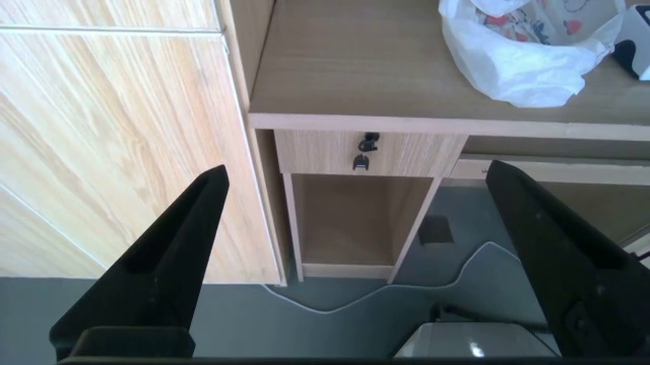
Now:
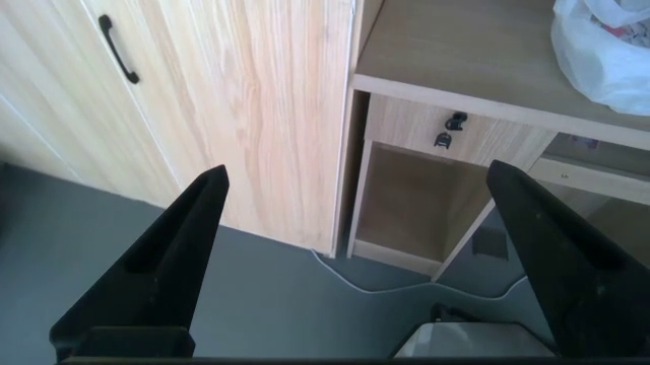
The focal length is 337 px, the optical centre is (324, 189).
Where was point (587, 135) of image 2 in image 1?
[495, 133]
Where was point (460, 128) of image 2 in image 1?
[375, 147]
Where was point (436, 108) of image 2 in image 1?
[345, 133]
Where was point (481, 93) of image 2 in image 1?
[387, 110]
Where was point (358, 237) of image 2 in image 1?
[304, 261]
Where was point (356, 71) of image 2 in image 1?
[251, 110]
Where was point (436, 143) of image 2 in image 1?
[354, 166]
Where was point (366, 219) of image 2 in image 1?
[309, 239]
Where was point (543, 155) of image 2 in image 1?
[461, 156]
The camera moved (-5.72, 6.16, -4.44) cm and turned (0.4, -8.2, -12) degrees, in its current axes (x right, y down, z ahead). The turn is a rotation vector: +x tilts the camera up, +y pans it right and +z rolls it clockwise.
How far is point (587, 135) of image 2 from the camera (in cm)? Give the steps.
Same point in image 1: (495, 133)
Lens distortion: small
Corrected for the turn = (495, 133) rotated by (-0.4, 8.2, 12) degrees = (569, 176)
Disparity in y = 176 - 135 = 41 px
Pixels from centre = 176 - 189 = -13 px
Depth = (focal length · move down - pixels from centre · move ahead) / disparity = (337 · 6.16 - (-13) · (-4.44)) / 41 = (2075.92 - 57.72) / 41 = 2018.2 / 41 = 49.2 cm
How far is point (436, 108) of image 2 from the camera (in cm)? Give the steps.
Same point in image 1: (345, 133)
Lens distortion: small
Corrected for the turn = (345, 133) rotated by (-0.4, 8.2, 12) degrees = (405, 145)
Disparity in y = 145 - 108 = 37 px
Pixels from centre = 145 - 189 = -44 px
Depth = (focal length · move down - pixels from centre · move ahead) / disparity = (337 · 6.16 - (-44) · (-4.44)) / 37 = (2075.92 - 195.36) / 37 = 1880.56 / 37 = 50.8 cm
